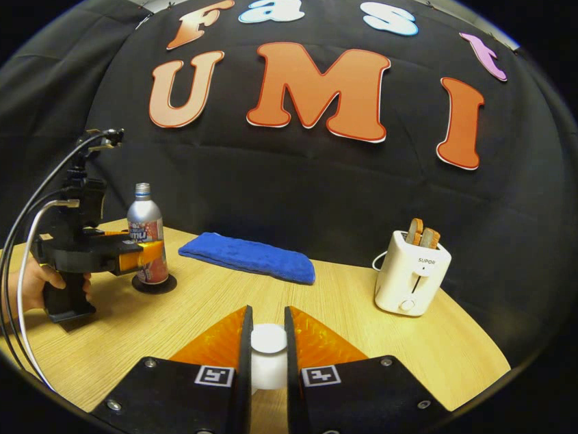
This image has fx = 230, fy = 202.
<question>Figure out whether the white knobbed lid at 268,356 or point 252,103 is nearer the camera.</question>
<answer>The white knobbed lid at 268,356.</answer>
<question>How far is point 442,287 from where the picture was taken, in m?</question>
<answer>Around 0.531 m.</answer>
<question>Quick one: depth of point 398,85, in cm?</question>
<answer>Around 41.6 cm.</answer>
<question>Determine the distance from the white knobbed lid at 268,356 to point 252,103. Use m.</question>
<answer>Around 0.622 m.</answer>
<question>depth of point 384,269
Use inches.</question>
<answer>Around 18.0 in.</answer>
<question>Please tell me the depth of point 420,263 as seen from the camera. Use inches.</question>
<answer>Around 13.3 in.</answer>
